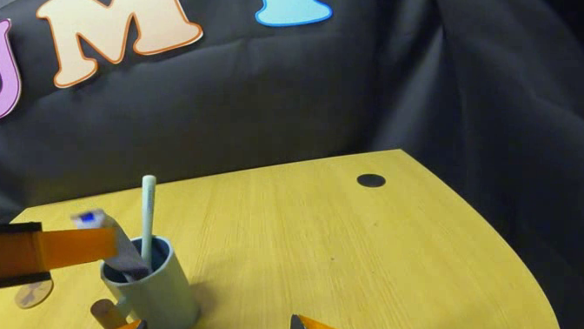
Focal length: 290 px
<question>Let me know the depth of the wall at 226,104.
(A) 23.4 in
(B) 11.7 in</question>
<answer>(A) 23.4 in</answer>
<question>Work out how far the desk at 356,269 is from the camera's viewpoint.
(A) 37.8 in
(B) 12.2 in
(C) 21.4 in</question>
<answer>(B) 12.2 in</answer>
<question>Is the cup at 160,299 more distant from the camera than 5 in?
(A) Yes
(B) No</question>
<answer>(A) Yes</answer>
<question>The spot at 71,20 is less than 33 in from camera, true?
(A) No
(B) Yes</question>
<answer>(B) Yes</answer>
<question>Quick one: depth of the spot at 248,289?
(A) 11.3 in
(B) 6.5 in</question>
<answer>(A) 11.3 in</answer>
